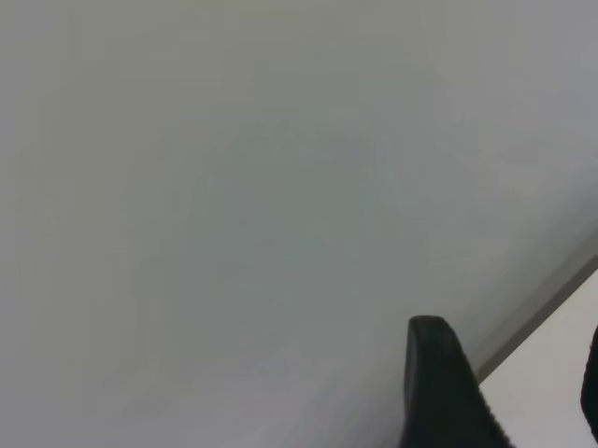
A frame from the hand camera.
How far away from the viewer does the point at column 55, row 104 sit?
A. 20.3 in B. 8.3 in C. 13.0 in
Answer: C. 13.0 in
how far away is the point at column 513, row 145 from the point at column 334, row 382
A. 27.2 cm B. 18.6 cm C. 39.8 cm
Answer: A. 27.2 cm
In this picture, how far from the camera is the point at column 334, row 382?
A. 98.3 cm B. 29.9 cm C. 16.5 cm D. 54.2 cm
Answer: D. 54.2 cm
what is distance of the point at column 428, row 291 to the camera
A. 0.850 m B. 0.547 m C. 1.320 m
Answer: B. 0.547 m
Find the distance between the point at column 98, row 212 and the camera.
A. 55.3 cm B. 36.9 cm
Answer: B. 36.9 cm
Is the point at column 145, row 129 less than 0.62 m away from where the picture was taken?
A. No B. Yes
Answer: B. Yes
